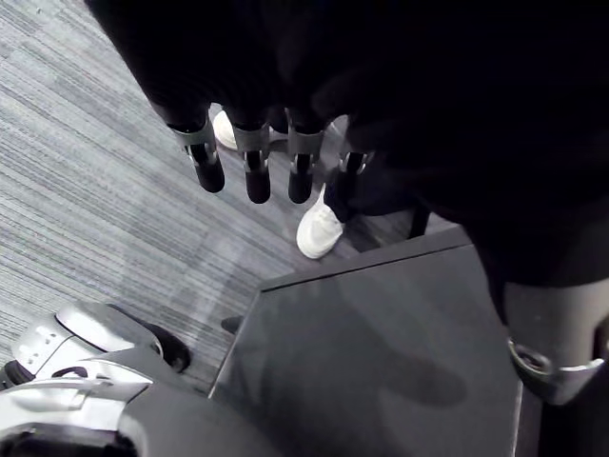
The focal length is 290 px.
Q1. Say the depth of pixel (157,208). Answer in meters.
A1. Roughly 0.574 meters.

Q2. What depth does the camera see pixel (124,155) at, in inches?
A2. Roughly 22.1 inches.

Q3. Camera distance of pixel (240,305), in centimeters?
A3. Roughly 61.8 centimeters.

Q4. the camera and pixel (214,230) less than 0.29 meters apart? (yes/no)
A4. No.

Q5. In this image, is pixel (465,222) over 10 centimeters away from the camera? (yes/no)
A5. No.

